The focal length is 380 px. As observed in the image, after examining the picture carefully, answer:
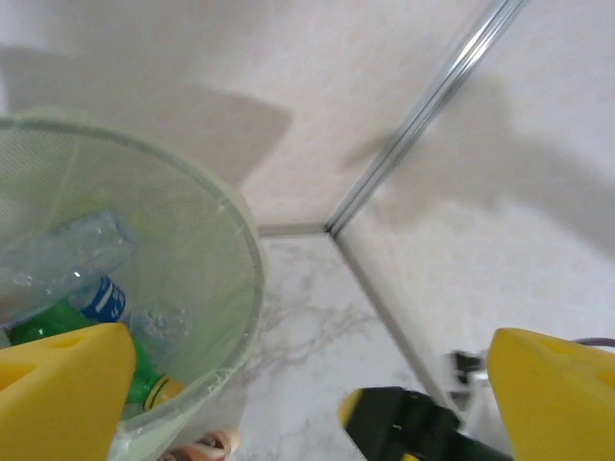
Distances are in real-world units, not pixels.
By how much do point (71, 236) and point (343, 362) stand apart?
48.9 centimetres

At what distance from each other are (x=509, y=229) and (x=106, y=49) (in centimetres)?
63.9

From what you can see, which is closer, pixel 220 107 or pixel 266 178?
pixel 220 107

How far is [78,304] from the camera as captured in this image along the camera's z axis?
15.04 inches

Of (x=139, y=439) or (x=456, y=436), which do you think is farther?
(x=456, y=436)

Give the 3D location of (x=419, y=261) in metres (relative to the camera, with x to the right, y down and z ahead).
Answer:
(0.234, 0.068, 0.778)

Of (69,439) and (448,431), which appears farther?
(448,431)

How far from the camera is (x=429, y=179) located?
751 millimetres

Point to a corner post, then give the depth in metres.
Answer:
[408, 132], 0.755 metres

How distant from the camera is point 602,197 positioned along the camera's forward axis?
1.757ft

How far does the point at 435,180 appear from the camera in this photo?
740 mm

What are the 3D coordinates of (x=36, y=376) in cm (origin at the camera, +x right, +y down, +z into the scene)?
(-4.9, 2.7, 6.7)

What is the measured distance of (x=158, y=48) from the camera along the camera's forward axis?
421mm

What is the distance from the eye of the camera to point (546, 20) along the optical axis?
22.89 inches

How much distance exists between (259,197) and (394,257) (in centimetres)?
32.4

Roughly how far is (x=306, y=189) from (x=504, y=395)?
2.308ft

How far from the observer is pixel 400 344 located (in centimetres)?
76.9

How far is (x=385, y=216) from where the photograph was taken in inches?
32.97
